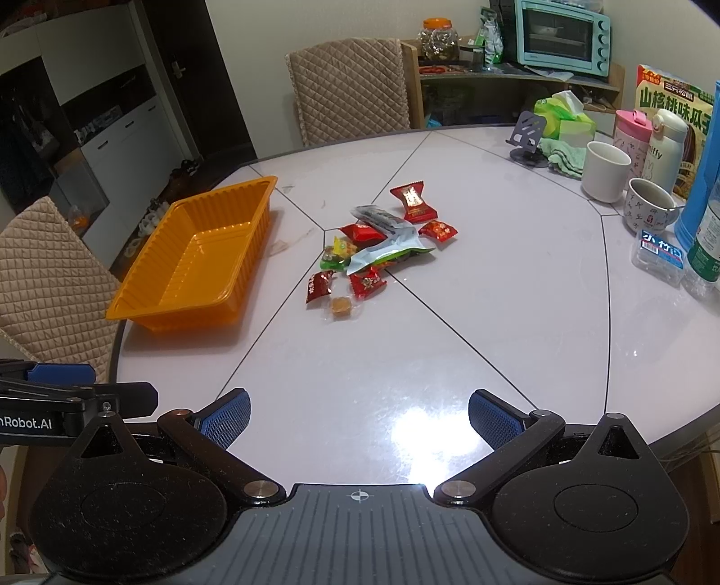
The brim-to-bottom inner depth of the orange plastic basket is 0.07m.
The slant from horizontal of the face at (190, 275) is 1 deg.
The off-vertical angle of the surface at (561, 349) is 90 deg.
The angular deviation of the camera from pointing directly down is 43 deg.
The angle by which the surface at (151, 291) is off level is 74 deg.
